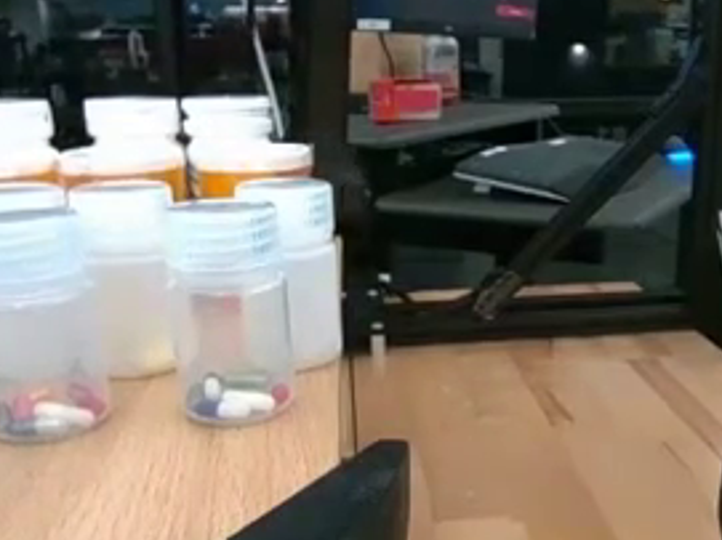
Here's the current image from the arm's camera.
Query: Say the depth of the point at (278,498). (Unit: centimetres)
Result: 19.7 centimetres.
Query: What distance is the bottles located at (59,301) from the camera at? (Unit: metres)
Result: 0.249 metres.
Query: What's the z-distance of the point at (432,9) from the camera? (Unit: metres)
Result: 1.109 metres.
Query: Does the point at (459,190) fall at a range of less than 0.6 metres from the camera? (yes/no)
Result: No.
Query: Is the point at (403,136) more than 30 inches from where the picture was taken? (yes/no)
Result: Yes.
